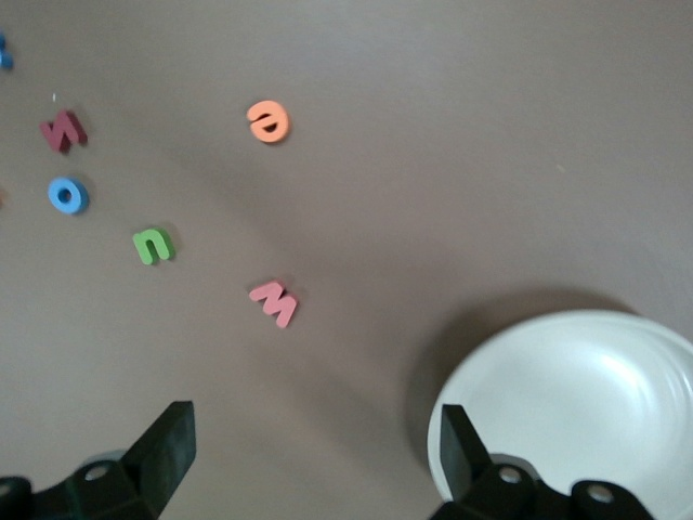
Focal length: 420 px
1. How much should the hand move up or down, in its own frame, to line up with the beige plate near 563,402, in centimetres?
down: 5.7
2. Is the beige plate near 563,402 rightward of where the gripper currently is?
Yes
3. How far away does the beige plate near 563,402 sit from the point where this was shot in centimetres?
30.0
